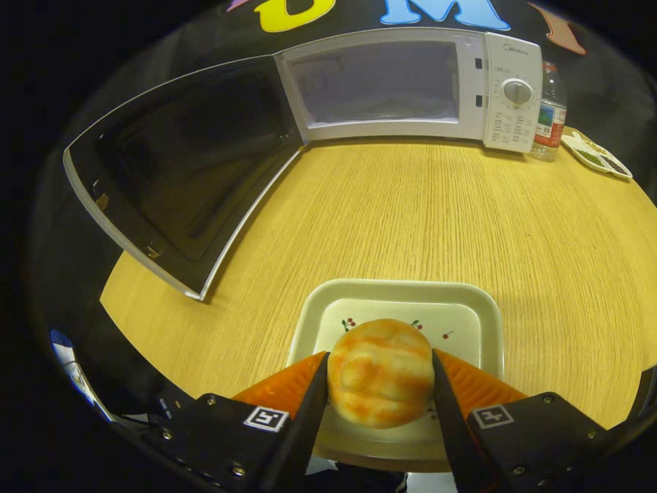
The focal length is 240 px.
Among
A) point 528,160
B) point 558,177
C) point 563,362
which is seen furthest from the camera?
point 528,160

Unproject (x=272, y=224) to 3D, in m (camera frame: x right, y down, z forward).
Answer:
(-0.074, -0.034, 0.310)

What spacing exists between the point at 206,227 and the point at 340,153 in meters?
0.258

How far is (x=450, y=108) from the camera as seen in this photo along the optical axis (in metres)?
0.288

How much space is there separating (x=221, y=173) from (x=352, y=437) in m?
0.326

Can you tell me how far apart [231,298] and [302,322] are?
114mm

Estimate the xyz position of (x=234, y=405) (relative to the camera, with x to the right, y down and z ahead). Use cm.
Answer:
(-4.3, 7.0, 7.0)

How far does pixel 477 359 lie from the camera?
0.132 m

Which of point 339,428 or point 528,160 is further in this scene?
point 528,160

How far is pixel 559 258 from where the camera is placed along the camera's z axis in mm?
153

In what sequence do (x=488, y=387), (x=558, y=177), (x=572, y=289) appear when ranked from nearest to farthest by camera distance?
(x=488, y=387)
(x=572, y=289)
(x=558, y=177)

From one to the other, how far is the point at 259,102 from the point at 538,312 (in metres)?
0.451

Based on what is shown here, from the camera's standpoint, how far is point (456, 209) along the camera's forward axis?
23.4 cm

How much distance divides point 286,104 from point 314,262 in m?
0.309

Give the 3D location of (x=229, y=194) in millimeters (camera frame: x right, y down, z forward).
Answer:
(-127, -74, 279)

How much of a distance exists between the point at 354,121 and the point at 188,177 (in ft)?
0.954

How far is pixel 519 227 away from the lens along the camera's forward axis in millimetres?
192

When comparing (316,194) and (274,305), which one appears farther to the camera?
(316,194)

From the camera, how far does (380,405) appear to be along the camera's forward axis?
88mm

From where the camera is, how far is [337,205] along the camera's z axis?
0.293 meters

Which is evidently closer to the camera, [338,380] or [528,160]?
[338,380]

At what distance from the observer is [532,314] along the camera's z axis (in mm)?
136

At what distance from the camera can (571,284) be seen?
132 millimetres
